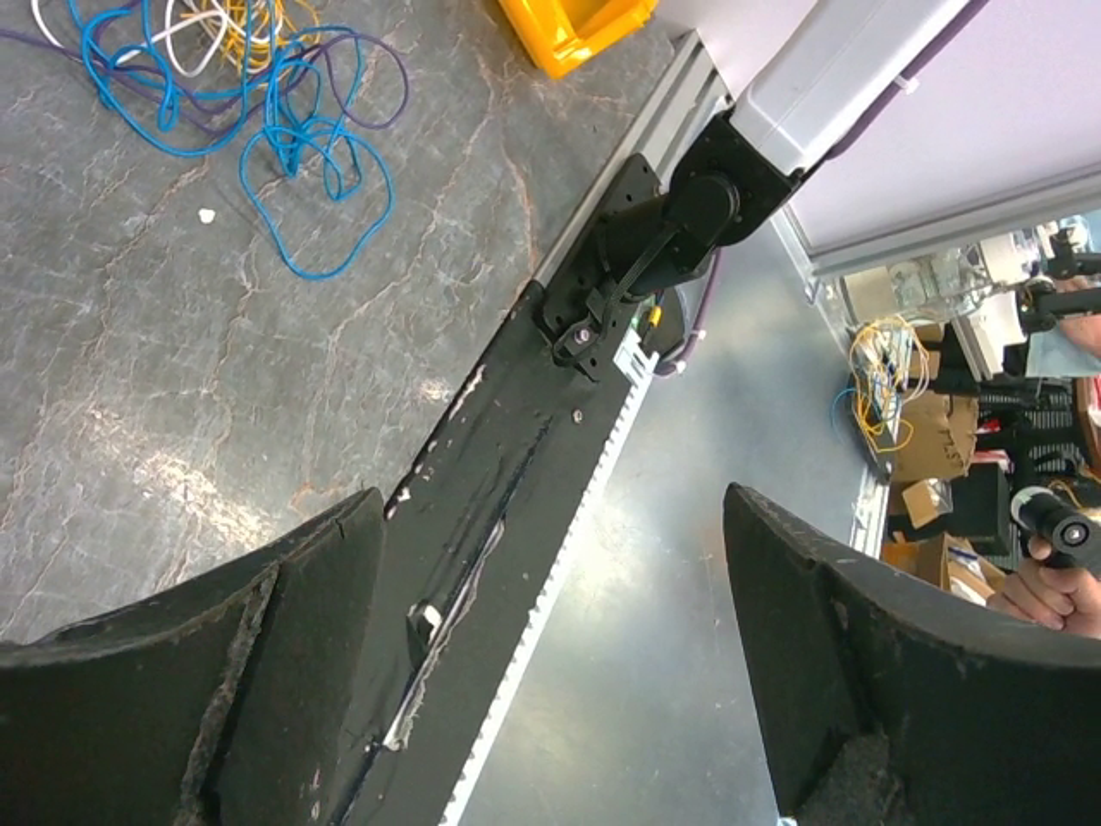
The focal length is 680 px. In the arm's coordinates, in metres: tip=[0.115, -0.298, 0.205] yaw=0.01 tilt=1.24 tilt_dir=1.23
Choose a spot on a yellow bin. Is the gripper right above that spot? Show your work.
Yellow bin: pixel (563, 33)
Going straight down, the gripper lands at: (227, 537)
Offset right in the image ≈ 0.157 m
Offset up in the image ≈ 0.323 m
Image right, in the arm's axes = (cos(yaw), sin(yaw)) = (cos(0.01), sin(0.01)) = (1.000, 0.010)
Image up, in the arm's axes = (-sin(yaw), cos(yaw)) = (-0.010, 1.000)
Move = offset right × image right + offset up × image up = 0.157 × (1.000, 0.010) + 0.323 × (-0.010, 1.000) = (0.154, 0.325) m
Goal = tip + move = (0.115, -0.298) + (0.154, 0.325) = (0.269, 0.027) m
Distance to move = √(0.154² + 0.325²) = 0.360 m
Lined up (within 0.02 m)? 0.360 ≥ 0.02, so no
